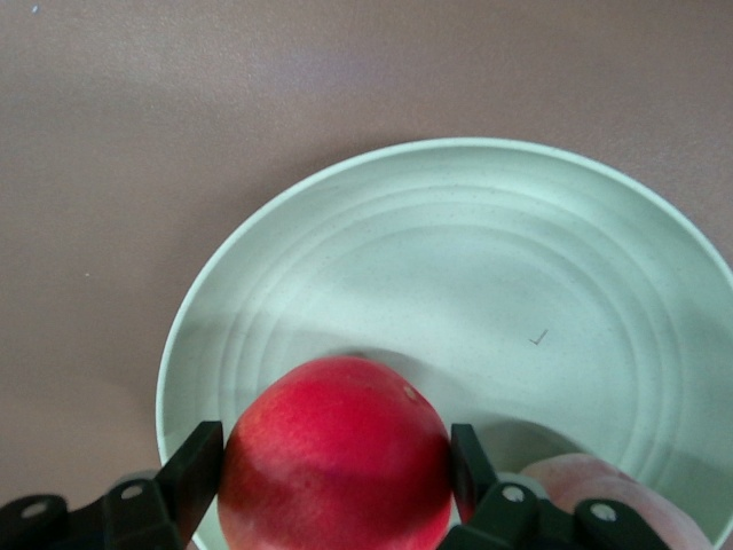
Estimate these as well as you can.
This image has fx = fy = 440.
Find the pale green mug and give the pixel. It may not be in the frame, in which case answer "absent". absent
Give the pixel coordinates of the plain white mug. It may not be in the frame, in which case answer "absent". absent
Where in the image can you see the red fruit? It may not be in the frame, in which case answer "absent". (339, 458)
